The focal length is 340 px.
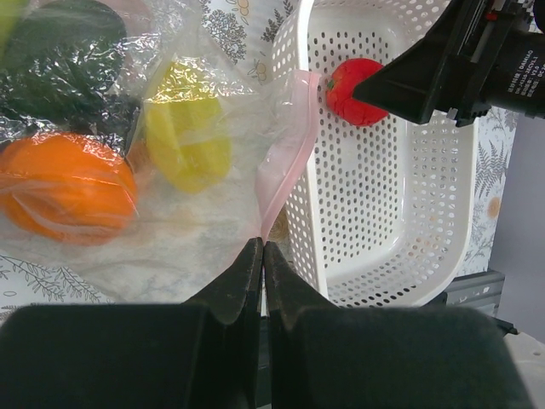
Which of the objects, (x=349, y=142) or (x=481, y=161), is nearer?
(x=349, y=142)

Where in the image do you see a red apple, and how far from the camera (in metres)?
(353, 81), 0.333 metres

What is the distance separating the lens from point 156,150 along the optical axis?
0.249m

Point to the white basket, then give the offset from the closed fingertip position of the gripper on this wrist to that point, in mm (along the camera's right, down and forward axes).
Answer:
(383,221), offset (162, 1, 304)

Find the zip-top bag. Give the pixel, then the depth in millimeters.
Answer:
(171, 231), 316 millimeters

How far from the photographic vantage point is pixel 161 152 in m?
0.249

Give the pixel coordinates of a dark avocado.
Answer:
(60, 64)

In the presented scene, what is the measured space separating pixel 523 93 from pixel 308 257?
0.215 metres

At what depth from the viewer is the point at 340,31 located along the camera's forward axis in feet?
1.185

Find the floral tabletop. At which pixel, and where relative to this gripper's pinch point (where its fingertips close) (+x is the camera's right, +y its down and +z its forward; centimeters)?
(34, 274), offset (-18.5, 3.6, 11.7)

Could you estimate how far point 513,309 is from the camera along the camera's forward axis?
0.655 m

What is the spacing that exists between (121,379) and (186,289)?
319 mm

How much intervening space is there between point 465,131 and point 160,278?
14.69 inches

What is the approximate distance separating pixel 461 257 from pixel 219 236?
0.302 m

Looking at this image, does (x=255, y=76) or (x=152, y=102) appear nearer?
(x=152, y=102)

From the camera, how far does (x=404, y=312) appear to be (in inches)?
1.32

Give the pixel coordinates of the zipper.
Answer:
(300,164)

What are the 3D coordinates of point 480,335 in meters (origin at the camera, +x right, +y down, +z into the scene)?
(0.021, 0.012, 0.032)

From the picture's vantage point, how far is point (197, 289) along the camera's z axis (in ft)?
1.116

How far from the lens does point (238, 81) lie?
0.310 meters

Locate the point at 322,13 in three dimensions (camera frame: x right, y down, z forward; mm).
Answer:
(59, -201, 343)

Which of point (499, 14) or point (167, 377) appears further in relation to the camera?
point (499, 14)

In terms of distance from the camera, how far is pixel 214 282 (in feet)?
0.312
